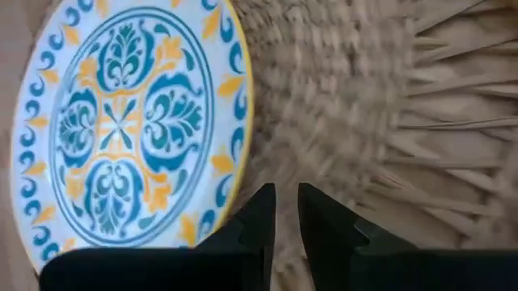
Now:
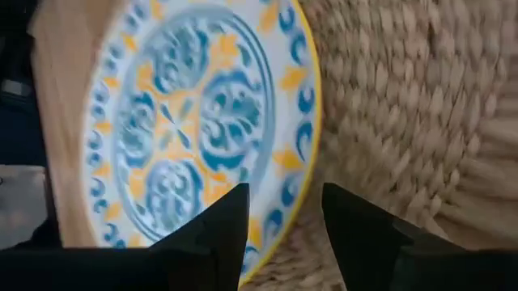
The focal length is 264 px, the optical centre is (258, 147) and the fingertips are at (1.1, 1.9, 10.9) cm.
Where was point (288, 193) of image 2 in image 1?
[221, 194]
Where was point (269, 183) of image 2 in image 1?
[205, 185]
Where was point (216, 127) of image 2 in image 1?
[158, 128]
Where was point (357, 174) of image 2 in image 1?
[286, 177]
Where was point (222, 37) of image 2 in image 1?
[167, 40]
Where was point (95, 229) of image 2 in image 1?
[23, 232]
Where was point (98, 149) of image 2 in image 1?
[31, 146]
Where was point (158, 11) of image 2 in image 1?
[102, 6]
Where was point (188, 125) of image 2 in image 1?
[130, 125]
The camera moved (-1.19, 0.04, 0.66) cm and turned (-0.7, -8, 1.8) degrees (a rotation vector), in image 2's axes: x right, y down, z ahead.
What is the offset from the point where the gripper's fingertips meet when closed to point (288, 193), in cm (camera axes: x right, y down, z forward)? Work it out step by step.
Same point in image 1: (221, 194)
Lens distortion: small
With the camera's turn undone = (221, 194) rotated by (0.7, 8, -1.8) degrees = (260, 191)
Disparity in x = 260 − 288 = -28 px
Pixels from centre = 260 − 258 = 2 px
Depth = (focal length × move right − pixels from centre × move ahead) / disparity = (264 × (-1.19) − 2 × 0.66) / (-28) = (-314.16 − 1.32) / (-28) = -315.48 / (-28) = 11.3 cm
Right of the camera = (x − centre x) × depth / focal length = (288 − 258) × 11.3 / 264 = 1.3 cm
Down from the camera = (y − centre y) × depth / focal length = (193 − 147) × 11.3 / 264 = 2.0 cm
From the fingertips = (right, down, depth) − fingertips = (1.3, 2.0, 11.3) − (1.1, 1.9, 10.9) = (0.2, 0.1, 0.4) cm
Between the fingers? yes
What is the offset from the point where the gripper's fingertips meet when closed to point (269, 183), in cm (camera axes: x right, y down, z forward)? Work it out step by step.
Same point in image 1: (205, 185)
Lens distortion: small
With the camera's turn undone = (205, 185) rotated by (0.7, 8, -1.8) degrees = (244, 182)
Disparity in x = 244 − 269 = -25 px
Pixels from centre = 244 − 258 = -14 px
Depth = (focal length × move right − pixels from centre × move ahead) / disparity = (264 × (-1.19) − (-14) × 0.66) / (-25) = (-314.16 − (-9.24)) / (-25) = -304.92 / (-25) = 12.2 cm
Right of the camera = (x − centre x) × depth / focal length = (269 − 258) × 12.2 / 264 = 0.5 cm
Down from the camera = (y − centre y) × depth / focal length = (183 − 147) × 12.2 / 264 = 1.7 cm
From the fingertips = (right, down, depth) − fingertips = (0.5, 1.7, 12.2) − (1.1, 1.9, 10.9) = (-0.6, -0.2, 1.3) cm
Between the fingers? maybe
